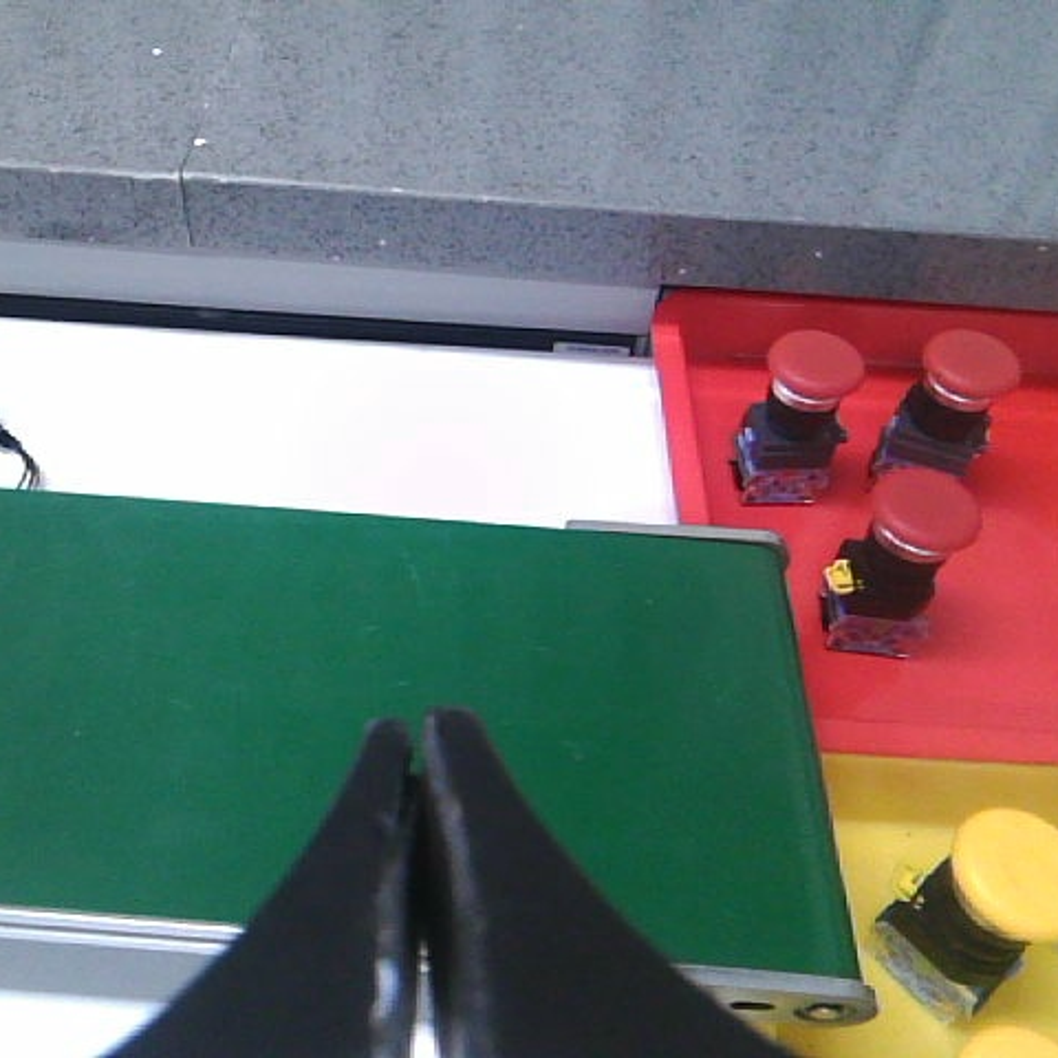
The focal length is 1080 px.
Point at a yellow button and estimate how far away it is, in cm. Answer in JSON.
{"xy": [1026, 882], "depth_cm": 30.1}
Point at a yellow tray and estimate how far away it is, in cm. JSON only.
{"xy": [898, 810], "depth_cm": 38.7}
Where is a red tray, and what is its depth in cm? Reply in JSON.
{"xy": [1017, 673], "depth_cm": 43.4}
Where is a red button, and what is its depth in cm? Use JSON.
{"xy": [924, 508], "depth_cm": 39.1}
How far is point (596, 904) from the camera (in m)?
0.077
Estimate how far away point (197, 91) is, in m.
0.525
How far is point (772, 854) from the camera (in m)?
0.313
